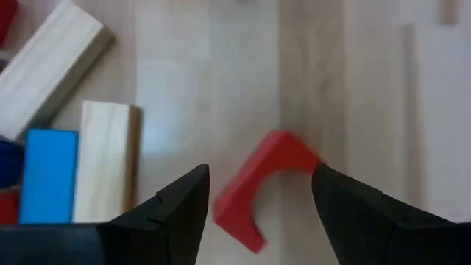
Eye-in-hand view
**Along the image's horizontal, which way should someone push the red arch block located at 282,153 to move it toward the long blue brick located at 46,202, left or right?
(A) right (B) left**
(B)

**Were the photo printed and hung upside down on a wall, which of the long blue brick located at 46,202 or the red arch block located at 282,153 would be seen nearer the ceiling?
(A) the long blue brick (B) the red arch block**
(A)

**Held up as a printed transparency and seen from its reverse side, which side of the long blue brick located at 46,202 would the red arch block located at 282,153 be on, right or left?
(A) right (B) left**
(B)

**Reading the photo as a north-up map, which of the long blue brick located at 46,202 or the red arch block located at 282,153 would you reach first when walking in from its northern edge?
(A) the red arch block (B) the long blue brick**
(A)

